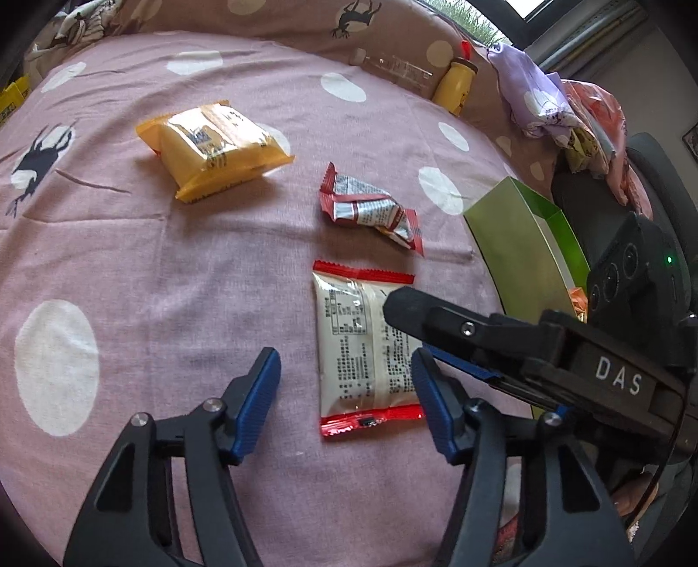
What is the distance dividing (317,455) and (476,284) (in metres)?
0.192

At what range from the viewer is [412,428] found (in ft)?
0.457

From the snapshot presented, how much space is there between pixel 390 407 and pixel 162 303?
5.12 inches

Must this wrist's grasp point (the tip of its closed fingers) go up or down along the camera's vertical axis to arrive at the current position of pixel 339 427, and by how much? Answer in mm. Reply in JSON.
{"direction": "down", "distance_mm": 35}

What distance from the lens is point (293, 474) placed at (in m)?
0.102

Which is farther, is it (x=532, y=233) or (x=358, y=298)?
(x=532, y=233)

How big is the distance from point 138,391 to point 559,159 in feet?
3.515

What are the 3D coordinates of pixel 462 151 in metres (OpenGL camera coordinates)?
(0.175, 0.208, -0.352)

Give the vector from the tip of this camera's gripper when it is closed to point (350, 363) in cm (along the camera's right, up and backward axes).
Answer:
(0.1, -0.5, -0.1)

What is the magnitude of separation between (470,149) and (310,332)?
1.362 feet

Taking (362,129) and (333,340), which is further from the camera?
(362,129)

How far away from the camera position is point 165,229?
0.123 m

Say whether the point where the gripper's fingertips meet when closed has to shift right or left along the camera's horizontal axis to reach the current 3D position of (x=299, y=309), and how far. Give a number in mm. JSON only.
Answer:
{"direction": "left", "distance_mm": 27}

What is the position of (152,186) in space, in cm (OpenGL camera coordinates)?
(-12.4, 6.3, -12.6)

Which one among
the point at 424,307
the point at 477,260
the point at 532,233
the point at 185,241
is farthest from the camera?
the point at 477,260

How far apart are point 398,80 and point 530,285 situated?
0.428m

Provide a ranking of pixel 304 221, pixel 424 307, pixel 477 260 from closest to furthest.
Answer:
pixel 424 307 → pixel 304 221 → pixel 477 260

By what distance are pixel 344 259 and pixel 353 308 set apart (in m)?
0.037

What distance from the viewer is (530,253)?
20.1 cm

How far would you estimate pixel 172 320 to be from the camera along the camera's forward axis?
0.108 m

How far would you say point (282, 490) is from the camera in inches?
3.76

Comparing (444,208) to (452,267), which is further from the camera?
(444,208)

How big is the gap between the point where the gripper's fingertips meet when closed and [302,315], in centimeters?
3.3

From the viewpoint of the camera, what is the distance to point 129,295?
0.330 feet

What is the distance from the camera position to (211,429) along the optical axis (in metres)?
0.063

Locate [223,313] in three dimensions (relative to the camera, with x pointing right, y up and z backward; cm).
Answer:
(-6.3, -1.4, -12.2)

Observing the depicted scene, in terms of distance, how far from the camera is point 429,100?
43.3 centimetres
